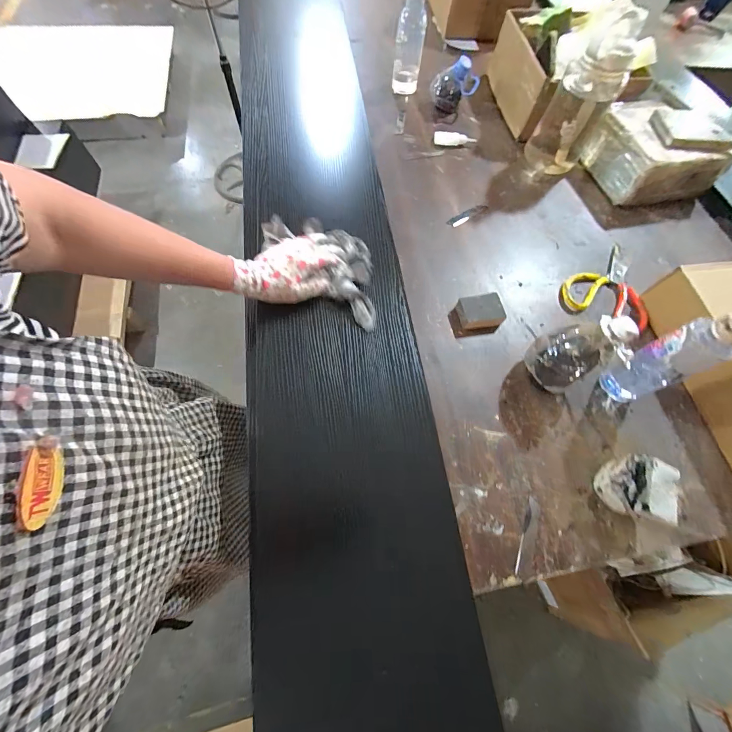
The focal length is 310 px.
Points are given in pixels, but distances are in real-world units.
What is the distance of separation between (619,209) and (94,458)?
0.921 metres

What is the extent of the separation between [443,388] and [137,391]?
1.271ft

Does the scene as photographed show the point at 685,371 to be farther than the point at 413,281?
No

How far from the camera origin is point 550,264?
58.7cm

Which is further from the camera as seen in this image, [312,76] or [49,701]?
[312,76]

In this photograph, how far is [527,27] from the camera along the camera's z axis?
69.2cm

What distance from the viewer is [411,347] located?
47.5 centimetres

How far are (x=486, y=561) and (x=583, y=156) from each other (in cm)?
81.7

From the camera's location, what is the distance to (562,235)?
0.617 m

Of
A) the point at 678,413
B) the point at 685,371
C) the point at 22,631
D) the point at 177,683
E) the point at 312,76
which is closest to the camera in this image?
the point at 22,631

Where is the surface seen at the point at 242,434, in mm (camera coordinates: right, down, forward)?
(-230, 128, 585)

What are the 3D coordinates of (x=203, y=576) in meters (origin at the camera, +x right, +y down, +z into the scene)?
(-0.244, 0.316, 0.470)

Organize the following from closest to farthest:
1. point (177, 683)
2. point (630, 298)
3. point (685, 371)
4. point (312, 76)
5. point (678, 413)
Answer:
point (685, 371) < point (678, 413) < point (630, 298) < point (177, 683) < point (312, 76)

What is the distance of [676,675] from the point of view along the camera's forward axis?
0.944 meters

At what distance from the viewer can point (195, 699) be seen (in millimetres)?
882

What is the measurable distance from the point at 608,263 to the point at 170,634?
4.870ft

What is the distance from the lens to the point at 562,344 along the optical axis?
1.422ft

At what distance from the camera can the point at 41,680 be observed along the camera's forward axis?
6.27 inches

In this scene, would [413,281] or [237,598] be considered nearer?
[413,281]

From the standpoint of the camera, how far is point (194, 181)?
5.987 feet

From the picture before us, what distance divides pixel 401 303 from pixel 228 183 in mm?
1709

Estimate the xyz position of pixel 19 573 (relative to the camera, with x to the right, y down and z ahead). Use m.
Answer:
(-0.173, 0.103, 0.156)

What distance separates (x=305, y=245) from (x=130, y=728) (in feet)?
4.290
